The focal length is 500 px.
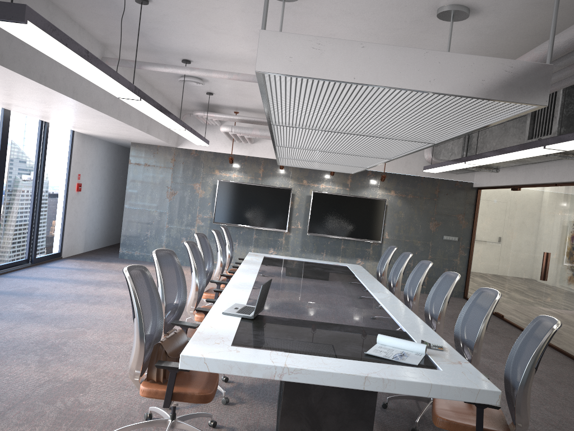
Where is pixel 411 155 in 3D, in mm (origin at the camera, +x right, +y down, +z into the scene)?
(2712, -1310, 10807)

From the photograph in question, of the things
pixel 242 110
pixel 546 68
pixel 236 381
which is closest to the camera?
pixel 546 68

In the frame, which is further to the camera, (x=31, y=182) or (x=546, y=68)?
(x=31, y=182)

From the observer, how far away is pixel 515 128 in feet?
22.8

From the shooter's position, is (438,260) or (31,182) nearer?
(31,182)

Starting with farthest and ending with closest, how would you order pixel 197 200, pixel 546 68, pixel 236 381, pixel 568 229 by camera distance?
pixel 197 200 > pixel 568 229 > pixel 236 381 > pixel 546 68

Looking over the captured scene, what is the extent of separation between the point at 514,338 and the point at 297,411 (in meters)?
5.55

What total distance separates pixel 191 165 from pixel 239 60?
195 inches

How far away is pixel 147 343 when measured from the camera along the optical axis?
318cm

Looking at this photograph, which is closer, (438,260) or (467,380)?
(467,380)

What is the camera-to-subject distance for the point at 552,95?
17.9 ft

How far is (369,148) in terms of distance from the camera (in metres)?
4.98

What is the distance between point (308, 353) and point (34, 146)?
24.1 feet

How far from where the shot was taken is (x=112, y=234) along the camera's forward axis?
1287 centimetres

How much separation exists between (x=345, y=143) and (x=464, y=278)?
7.24 metres

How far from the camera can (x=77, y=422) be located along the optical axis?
3.48 m

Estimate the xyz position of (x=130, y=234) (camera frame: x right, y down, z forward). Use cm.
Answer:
(-342, 42, 1085)

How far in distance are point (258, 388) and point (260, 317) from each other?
87 centimetres

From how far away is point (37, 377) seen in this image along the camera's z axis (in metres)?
4.16

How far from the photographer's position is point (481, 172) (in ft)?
34.3

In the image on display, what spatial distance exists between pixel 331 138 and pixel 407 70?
221 centimetres

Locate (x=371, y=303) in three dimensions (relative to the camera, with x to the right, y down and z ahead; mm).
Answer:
(879, 913, 5143)

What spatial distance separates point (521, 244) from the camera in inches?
339
